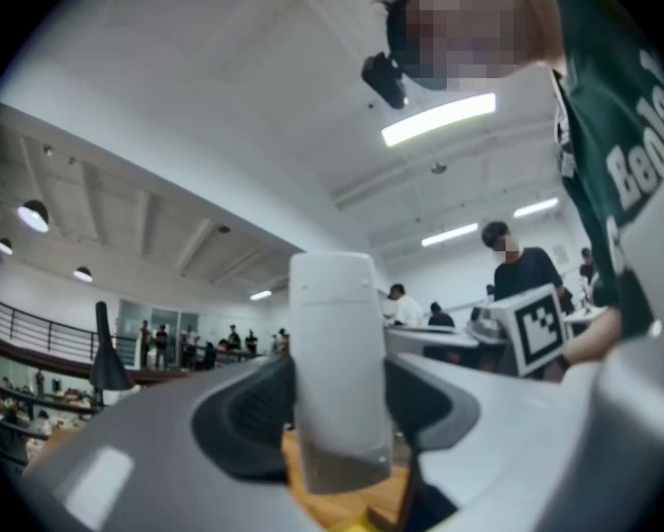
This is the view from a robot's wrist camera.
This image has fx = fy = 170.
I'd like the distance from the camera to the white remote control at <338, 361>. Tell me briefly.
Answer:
Close to 0.09 m.
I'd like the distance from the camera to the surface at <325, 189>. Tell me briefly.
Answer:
Close to 2.73 m.
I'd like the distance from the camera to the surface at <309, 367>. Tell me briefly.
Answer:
Close to 0.09 m.
